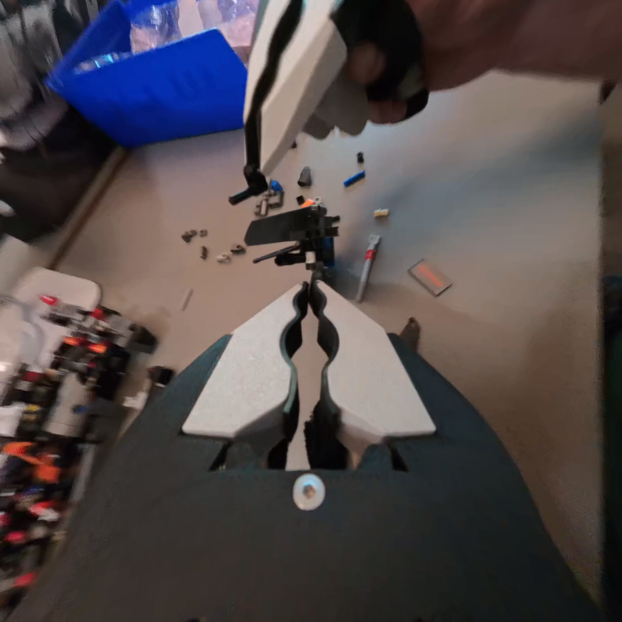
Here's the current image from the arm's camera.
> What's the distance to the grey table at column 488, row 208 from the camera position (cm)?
Estimated at 21.8 centimeters.
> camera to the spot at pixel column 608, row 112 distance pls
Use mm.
Approximately 993 millimeters.
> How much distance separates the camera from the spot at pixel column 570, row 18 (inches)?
Estimated at 5.8 inches.
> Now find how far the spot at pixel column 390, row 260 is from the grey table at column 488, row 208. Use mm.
approx 90 millimeters
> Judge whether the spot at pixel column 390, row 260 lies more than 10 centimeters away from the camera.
yes
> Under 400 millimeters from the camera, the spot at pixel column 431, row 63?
yes
